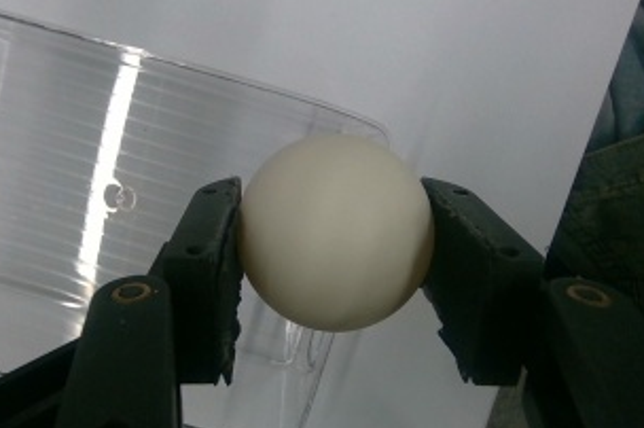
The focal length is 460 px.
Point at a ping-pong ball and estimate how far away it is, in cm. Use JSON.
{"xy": [335, 242], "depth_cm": 7.5}
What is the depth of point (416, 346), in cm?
29.5
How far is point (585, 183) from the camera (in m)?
0.391
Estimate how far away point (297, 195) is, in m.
0.078
